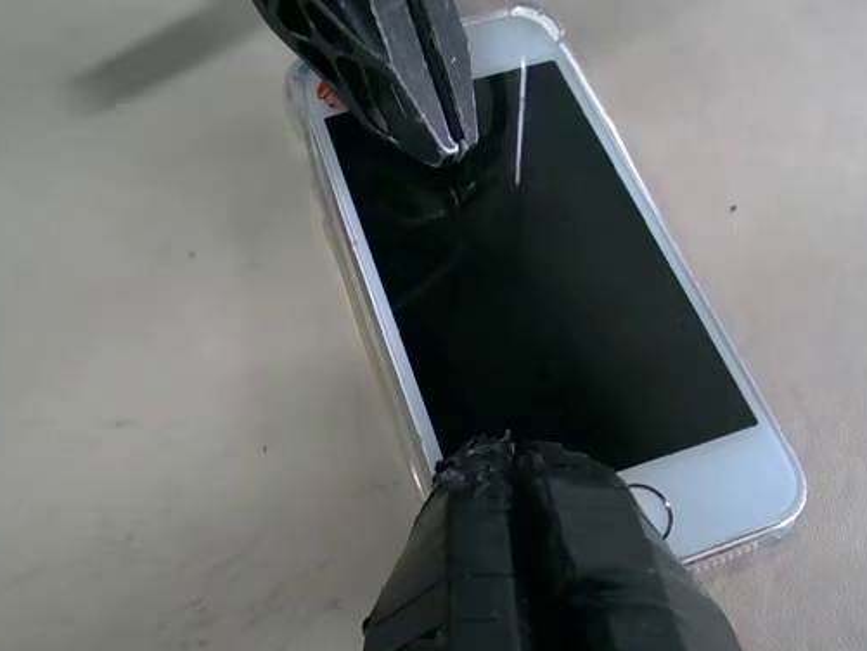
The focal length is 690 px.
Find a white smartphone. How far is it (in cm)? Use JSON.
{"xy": [488, 354], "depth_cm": 11.7}
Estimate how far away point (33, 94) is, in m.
0.141
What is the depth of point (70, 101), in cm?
14.0
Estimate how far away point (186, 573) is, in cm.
10.9
